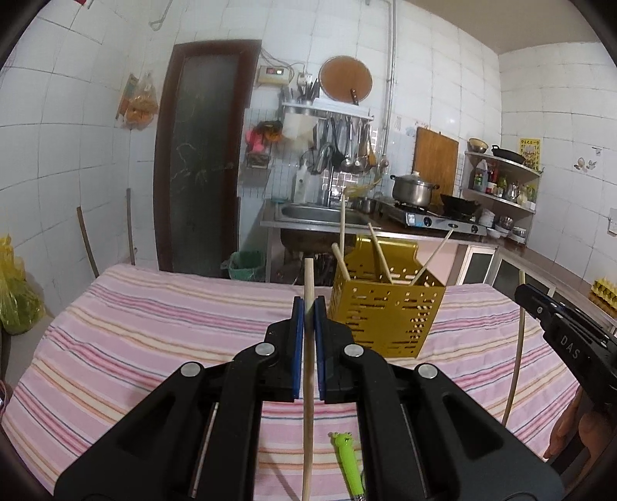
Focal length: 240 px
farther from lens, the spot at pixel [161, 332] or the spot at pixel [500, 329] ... the spot at pixel [500, 329]
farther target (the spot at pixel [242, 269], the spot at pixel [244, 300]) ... the spot at pixel [242, 269]
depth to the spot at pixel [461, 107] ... 4.8 feet
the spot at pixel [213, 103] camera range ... 4.2 feet
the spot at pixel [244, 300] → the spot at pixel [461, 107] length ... 7.1 feet
